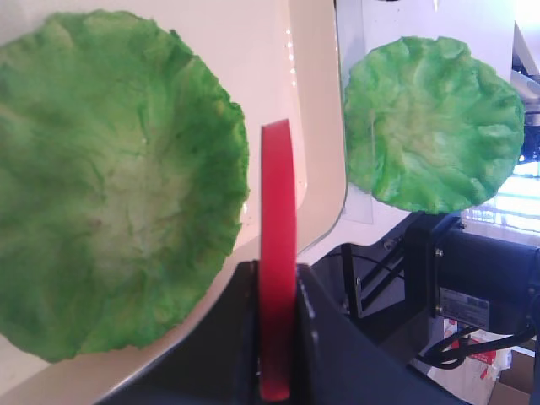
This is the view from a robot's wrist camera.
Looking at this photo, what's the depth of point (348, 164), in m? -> 0.271 metres from the camera.
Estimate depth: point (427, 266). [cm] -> Somewhere near 42.3 centimetres.
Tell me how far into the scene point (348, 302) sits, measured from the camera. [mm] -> It's 1616 millimetres away.
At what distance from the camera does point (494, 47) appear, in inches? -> Around 18.8 inches.
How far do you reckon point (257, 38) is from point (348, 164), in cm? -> They're about 10.3 centimetres apart.
